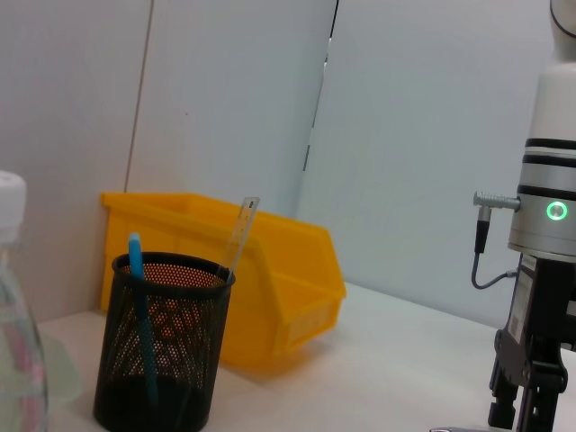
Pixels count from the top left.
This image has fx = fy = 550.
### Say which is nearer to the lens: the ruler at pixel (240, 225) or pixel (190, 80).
The ruler at pixel (240, 225)

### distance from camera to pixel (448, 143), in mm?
806 millimeters

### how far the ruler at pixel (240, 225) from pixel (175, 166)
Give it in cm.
25.7 centimeters

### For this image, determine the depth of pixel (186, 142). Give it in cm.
62.3 centimeters

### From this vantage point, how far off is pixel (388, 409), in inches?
18.0 inches

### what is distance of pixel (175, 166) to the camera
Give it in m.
0.615 meters

